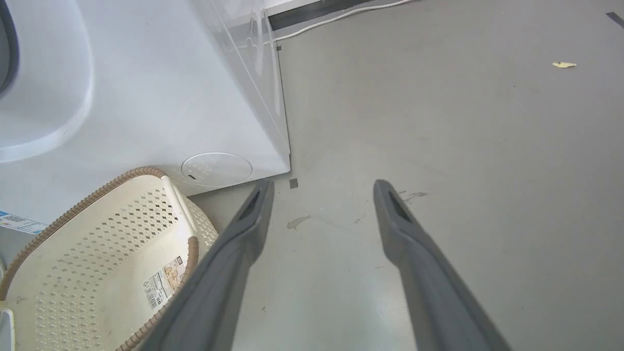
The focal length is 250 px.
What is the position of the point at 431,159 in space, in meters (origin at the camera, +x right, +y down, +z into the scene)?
(0.220, -0.031, 0.460)

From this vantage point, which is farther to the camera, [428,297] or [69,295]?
[69,295]

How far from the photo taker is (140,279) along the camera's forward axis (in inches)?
18.02

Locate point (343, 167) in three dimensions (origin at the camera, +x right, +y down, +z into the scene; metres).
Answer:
(0.060, -0.017, 0.491)

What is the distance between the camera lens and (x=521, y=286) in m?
0.342

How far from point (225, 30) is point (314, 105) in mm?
318

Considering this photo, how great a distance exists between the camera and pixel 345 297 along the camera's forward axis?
0.383 meters

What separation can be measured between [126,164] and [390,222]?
424mm

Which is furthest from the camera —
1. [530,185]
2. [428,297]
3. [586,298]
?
[530,185]

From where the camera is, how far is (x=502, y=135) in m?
0.450

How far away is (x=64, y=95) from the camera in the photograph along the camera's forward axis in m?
0.280

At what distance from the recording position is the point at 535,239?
1.196 ft

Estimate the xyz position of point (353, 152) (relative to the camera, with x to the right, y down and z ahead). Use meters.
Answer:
(0.082, -0.047, 0.502)

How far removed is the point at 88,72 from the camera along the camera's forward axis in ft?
0.846

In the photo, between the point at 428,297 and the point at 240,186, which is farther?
the point at 240,186

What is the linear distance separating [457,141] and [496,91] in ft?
0.494

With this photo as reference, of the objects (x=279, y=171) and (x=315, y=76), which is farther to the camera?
(x=315, y=76)

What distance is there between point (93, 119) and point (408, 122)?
0.508 m

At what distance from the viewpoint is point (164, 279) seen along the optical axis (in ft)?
1.466

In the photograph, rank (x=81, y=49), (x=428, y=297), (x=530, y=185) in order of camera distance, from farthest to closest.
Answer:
(x=530, y=185) > (x=81, y=49) > (x=428, y=297)

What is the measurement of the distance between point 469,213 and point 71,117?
0.581 metres

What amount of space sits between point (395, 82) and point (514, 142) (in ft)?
0.863

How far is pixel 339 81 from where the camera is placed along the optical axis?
60.1 centimetres
